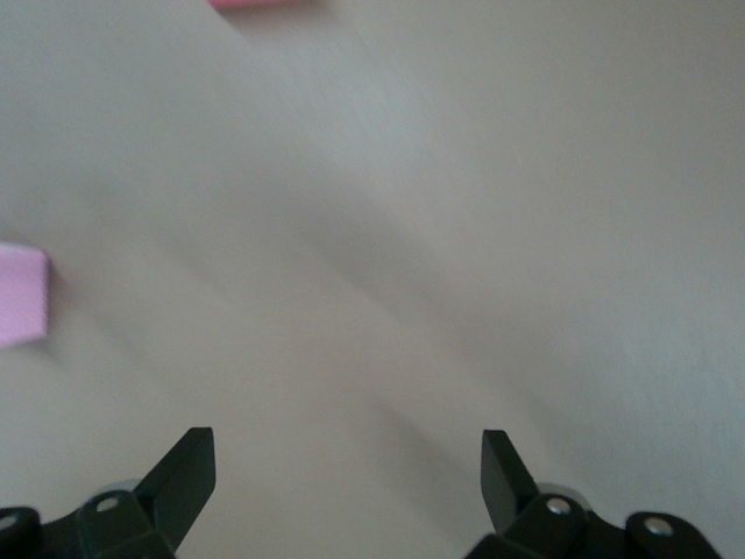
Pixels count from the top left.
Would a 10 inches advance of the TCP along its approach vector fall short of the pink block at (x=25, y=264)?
No
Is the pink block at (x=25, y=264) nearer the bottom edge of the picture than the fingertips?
No
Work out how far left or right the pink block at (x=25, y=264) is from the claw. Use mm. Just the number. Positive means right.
-223
